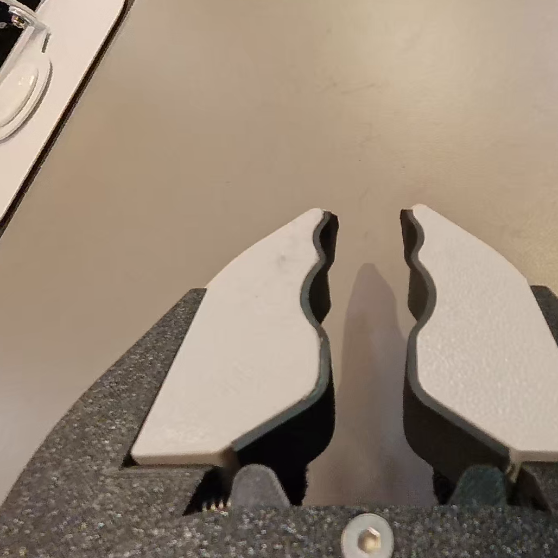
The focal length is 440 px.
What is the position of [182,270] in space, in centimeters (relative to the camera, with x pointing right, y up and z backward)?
(-4.3, 0.6, -23.3)

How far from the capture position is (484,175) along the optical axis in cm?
14.3

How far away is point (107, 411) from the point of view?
7.8 cm

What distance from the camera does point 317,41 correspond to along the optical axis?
21.8 cm

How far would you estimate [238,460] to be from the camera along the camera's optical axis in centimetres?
6.8

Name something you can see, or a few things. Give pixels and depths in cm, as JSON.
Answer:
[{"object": "bare beige table", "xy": [527, 6], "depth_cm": 14.7}]

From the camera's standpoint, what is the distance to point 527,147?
135 mm

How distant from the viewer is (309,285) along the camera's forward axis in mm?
96

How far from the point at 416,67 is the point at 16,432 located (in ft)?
0.918

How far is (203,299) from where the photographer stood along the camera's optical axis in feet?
0.317

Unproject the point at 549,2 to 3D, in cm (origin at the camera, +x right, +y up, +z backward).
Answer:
(10.4, 10.7, -14.2)

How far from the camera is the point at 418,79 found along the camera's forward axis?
0.565 feet
